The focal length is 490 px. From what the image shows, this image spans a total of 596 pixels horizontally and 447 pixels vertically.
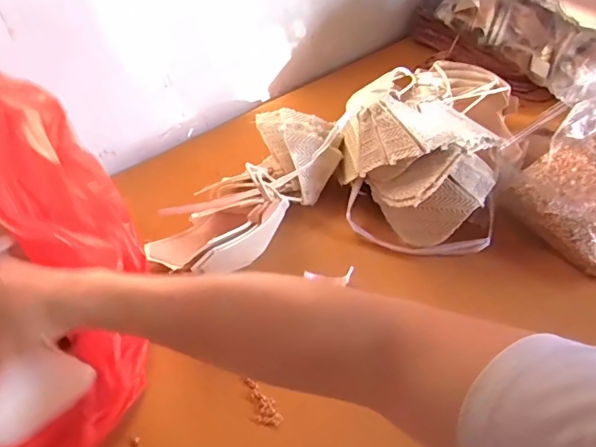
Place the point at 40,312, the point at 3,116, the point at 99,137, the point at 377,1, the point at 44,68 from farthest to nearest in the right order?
the point at 377,1
the point at 99,137
the point at 44,68
the point at 3,116
the point at 40,312

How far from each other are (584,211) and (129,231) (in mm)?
479

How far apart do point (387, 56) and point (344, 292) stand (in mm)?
641

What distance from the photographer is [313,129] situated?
0.578 metres

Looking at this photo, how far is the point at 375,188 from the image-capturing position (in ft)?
1.847

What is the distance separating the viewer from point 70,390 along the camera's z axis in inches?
17.24

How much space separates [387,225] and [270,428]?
258 mm

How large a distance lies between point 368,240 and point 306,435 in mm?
221

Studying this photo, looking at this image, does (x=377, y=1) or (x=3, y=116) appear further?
(x=377, y=1)

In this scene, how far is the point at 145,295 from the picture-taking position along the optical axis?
319 mm

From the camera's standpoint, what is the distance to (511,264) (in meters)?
0.508

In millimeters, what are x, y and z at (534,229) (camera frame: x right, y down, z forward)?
(263, 7, 530)

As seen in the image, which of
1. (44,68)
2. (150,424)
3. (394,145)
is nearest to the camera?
(150,424)

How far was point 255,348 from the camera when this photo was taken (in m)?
0.311

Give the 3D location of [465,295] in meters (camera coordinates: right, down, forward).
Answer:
(0.180, 0.076, 0.516)

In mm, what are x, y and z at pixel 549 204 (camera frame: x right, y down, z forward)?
(268, -20, 505)

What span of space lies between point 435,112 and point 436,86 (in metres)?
0.086

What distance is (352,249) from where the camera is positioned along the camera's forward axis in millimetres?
560

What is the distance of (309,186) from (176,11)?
0.301m

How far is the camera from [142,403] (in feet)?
1.526

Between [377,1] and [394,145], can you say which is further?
[377,1]

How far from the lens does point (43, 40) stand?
1.845 ft

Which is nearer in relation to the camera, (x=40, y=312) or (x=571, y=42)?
(x=40, y=312)
